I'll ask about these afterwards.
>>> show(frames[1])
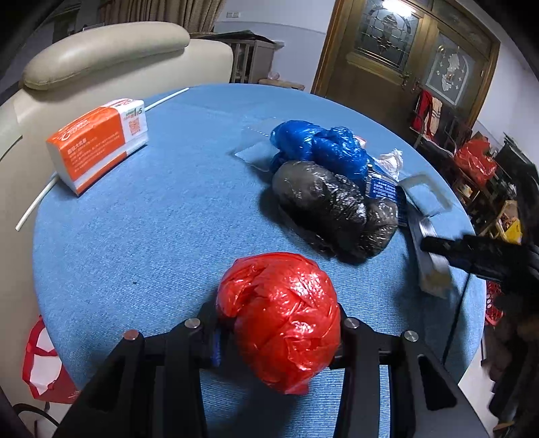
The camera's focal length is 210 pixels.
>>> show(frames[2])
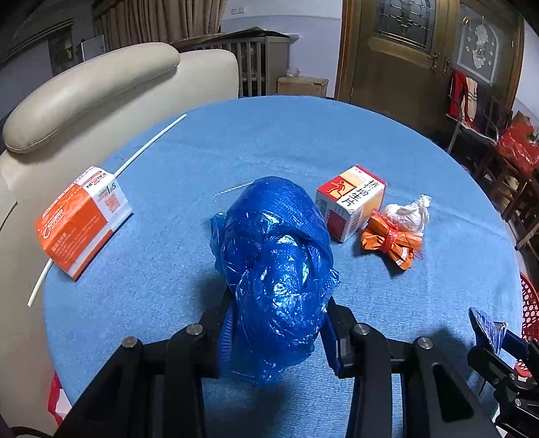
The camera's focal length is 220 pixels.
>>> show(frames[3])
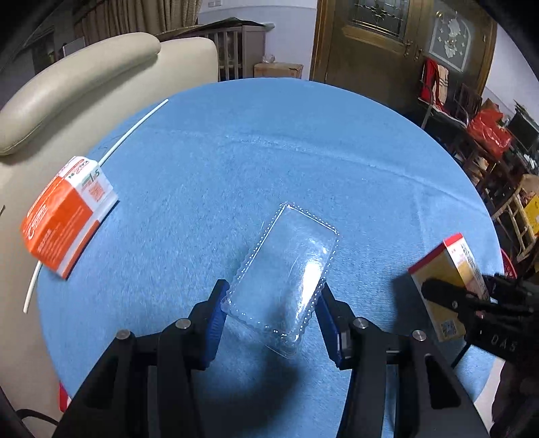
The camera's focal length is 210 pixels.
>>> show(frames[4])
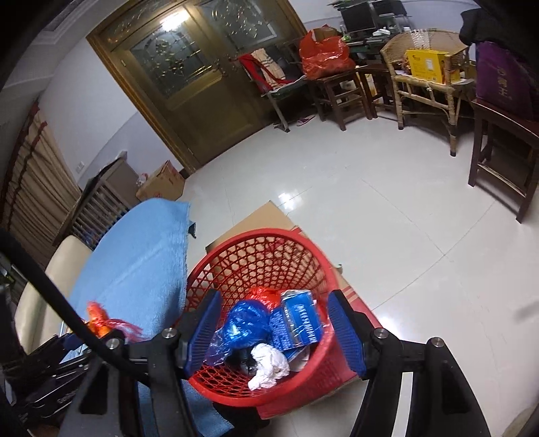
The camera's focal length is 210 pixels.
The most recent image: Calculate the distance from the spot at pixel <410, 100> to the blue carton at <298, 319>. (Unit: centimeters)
About 168.1 centimetres, straight-line.

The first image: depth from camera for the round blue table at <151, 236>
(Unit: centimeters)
15.6 centimetres.

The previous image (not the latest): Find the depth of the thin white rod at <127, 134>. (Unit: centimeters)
31.6 centimetres or so.

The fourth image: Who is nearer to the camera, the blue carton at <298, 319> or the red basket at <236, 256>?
The blue carton.

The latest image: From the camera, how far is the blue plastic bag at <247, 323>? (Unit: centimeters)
Somewhere near 24.6 centimetres.

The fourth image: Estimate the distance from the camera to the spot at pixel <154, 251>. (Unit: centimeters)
Depth: 32.8 centimetres.

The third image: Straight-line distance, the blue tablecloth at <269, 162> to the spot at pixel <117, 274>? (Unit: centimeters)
Just about 22.6 centimetres.

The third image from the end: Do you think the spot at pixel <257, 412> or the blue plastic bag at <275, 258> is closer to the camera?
The blue plastic bag at <275, 258> is in front.

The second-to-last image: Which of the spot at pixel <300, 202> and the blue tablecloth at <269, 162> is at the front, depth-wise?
The closer one is the spot at pixel <300, 202>.

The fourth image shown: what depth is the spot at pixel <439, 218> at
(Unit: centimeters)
That's 69.9 centimetres.

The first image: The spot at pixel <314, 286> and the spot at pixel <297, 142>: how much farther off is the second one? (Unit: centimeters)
by 10.5 centimetres

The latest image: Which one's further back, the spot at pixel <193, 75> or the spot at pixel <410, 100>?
The spot at pixel <193, 75> is farther.

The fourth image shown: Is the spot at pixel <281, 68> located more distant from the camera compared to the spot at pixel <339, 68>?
yes

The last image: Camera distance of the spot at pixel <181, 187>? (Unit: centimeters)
227.5 centimetres from the camera.

